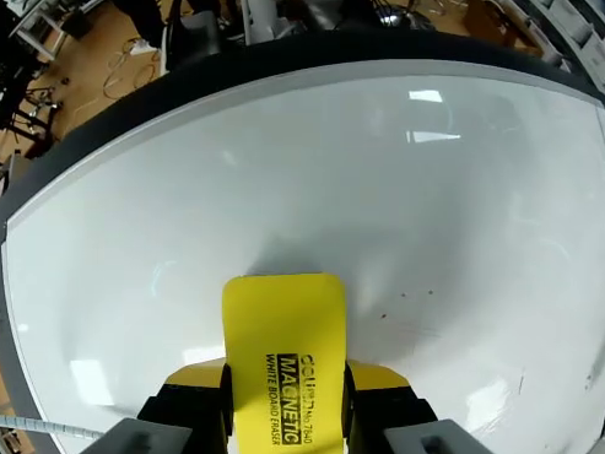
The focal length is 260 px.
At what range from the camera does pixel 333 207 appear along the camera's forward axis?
0.430ft

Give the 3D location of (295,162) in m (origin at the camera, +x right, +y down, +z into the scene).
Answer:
(-0.004, -0.034, 0.135)

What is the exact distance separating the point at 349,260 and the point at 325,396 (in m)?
0.066

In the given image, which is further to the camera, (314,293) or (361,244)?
(361,244)

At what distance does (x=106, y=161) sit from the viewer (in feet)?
0.463

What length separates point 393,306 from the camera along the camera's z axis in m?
0.123

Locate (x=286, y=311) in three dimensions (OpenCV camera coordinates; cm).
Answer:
(-0.6, 3.0, 9.0)

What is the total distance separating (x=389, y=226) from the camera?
0.129m

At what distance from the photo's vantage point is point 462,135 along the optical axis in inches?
5.36

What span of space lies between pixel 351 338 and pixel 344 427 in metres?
0.051

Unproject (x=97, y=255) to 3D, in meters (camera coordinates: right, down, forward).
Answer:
(-0.135, 0.016, 0.131)

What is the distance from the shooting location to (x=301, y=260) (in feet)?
0.419

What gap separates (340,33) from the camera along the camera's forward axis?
15.2cm

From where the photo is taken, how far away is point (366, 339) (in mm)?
121

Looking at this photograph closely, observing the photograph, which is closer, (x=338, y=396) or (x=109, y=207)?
(x=338, y=396)

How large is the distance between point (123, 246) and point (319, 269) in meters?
0.119

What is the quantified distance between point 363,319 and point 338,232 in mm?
46

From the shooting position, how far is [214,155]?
5.42 inches

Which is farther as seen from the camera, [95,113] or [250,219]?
[95,113]

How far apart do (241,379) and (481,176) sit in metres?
0.170

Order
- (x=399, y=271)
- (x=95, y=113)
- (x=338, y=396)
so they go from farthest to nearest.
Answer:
(x=95, y=113) → (x=399, y=271) → (x=338, y=396)

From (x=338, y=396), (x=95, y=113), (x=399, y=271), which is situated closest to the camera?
(x=338, y=396)

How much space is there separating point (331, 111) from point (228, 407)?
15.3 centimetres
